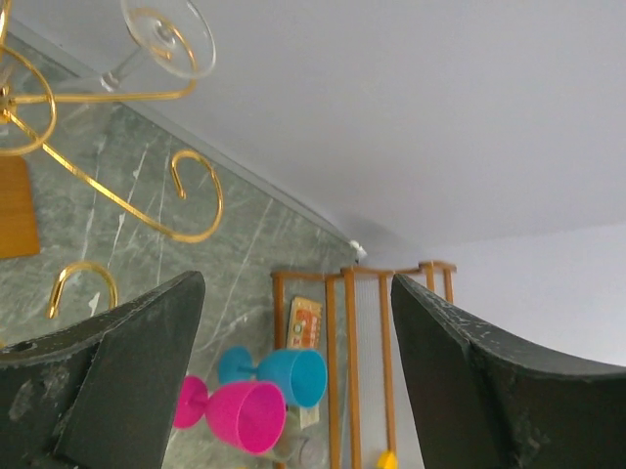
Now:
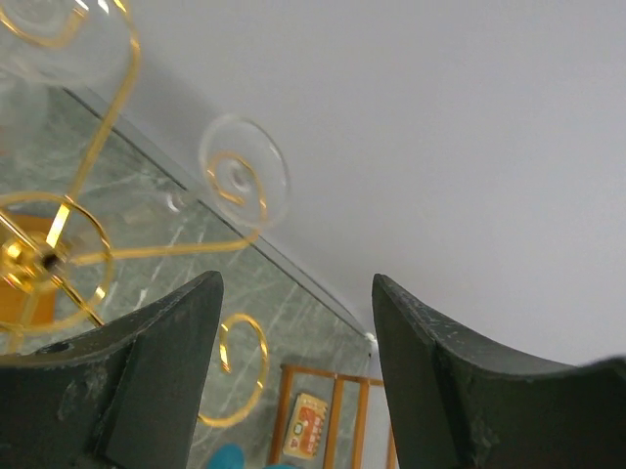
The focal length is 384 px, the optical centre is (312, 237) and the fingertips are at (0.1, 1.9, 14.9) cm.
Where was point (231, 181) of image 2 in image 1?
[158, 37]
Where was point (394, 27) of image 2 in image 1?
out of view
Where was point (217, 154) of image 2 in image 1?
[136, 11]
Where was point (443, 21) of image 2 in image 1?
out of view
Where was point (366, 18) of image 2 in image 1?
out of view
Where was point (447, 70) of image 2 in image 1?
out of view
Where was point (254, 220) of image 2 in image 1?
[187, 69]
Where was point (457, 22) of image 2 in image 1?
out of view
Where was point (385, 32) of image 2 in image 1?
out of view
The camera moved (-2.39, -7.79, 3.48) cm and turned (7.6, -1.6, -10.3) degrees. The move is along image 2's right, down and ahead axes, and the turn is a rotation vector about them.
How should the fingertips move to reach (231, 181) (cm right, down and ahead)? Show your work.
Same point in image 1: (158, 37)
Lens distortion: small
With the camera's turn undone = (158, 37) rotated by (-7.6, 1.6, 10.3) degrees = (210, 78)
Parallax in y = 78 - 181 = -103 px
Pixels from centre = 78 - 237 = -159 px
Depth = (focal length * move down - pixels from centre * move ahead) / parallax = (384 * (-7.79) - (-159) * 3.48) / (-103) = (-2991.36 - (-553.32)) / (-103) = -2438.04 / (-103) = 23.7 cm
Right of the camera = (x - centre x) * depth / focal length = (231 - 312) * 23.7 / 384 = -5.0 cm
Down from the camera = (y - centre y) * depth / focal length = (181 - 237) * 23.7 / 384 = -3.5 cm
Offset = (right, down, depth) - fingertips = (-5.0, -3.5, 23.7) - (0.1, 1.9, 14.9) = (-5.1, -5.4, 8.8) cm
Is that point where the fingertips would close? no
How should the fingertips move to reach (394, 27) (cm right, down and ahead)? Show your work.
Same point in image 1: out of view, so can't triangulate
Depth by eye ≈ 31.3 cm
Right of the camera ≈ 6.8 cm
Down from the camera ≈ -17.3 cm
Offset = (right, down, depth) - fingertips = (6.8, -17.3, 31.3) - (0.1, 1.9, 14.9) = (6.7, -19.2, 16.4) cm
Is that point where the fingertips would close? no
